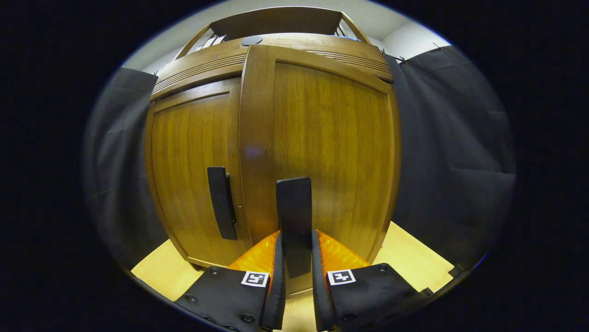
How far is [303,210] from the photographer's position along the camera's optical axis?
0.426 feet

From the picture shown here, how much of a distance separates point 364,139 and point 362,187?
0.085 meters

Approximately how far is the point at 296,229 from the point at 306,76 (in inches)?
7.66

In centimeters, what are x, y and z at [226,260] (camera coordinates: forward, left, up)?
(28.6, 18.1, -27.1)

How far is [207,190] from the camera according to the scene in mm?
241

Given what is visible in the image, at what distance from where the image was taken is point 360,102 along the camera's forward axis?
0.601 feet

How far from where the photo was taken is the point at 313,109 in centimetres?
15.9

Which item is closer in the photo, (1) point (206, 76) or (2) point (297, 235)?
(2) point (297, 235)

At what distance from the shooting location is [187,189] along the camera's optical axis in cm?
23.8

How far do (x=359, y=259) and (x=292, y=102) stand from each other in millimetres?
181

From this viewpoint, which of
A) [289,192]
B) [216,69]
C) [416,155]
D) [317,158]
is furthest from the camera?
[416,155]

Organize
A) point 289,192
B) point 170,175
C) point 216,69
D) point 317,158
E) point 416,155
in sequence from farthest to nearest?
1. point 416,155
2. point 170,175
3. point 216,69
4. point 317,158
5. point 289,192

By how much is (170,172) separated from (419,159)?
124.2 cm

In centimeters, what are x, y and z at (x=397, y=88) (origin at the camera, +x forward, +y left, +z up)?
(69.9, -72.0, 64.9)

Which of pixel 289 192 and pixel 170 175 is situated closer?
pixel 289 192

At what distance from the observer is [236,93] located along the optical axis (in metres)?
0.215

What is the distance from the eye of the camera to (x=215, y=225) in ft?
0.842

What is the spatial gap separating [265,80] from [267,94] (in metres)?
0.021

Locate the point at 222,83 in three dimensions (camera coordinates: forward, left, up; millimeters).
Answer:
(208, 137, 185)

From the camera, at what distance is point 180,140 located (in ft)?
0.719

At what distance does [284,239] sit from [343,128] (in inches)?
6.42

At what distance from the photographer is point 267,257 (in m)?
0.093

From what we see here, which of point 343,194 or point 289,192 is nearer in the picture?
point 289,192
